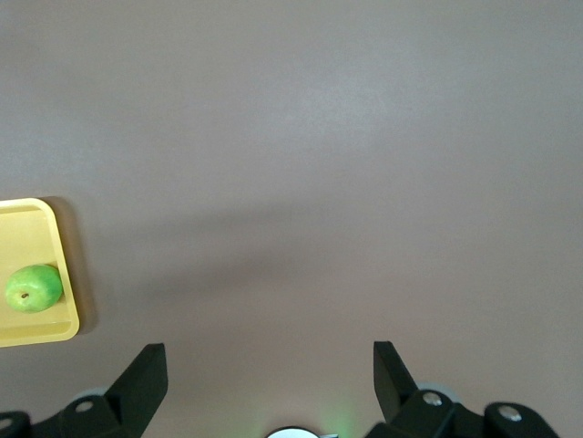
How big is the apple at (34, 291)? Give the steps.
Physical span ≈ 8.0 cm
Edge pixels: (34, 265), (34, 312)
Span in the image = 312 - 265 = 47 px
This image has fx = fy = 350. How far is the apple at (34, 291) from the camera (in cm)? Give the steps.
Depth = focal length · physical span / span in the image = 350 · 8.0 / 47 = 59.6 cm
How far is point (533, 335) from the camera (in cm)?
66.7
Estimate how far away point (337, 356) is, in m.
0.68
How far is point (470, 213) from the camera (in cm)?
62.1
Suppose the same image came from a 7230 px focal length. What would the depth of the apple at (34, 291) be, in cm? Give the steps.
Depth = focal length · physical span / span in the image = 7230 · 8.0 / 47 = 1230.6 cm
